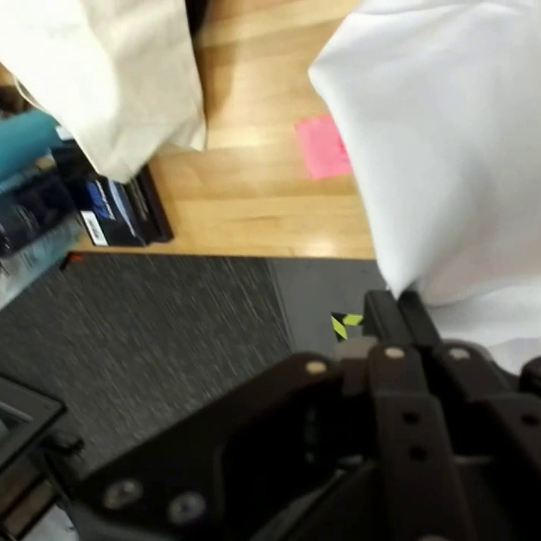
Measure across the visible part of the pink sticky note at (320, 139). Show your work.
True span ≈ 7.6 cm
Opposite edges: (314, 117), (331, 176)
Apparent span = √((331 - 314)² + (176 - 117)²) = 61 px
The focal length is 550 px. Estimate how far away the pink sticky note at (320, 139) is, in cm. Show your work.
Depth = focal length · true span / apparent span = 550 · 7.6 / 61 = 68.5 cm
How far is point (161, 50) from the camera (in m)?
0.62
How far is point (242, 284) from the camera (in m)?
2.09
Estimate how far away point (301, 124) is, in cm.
68.9
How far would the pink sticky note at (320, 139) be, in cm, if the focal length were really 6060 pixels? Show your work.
Depth = focal length · true span / apparent span = 6060 · 7.6 / 61 = 755.0 cm
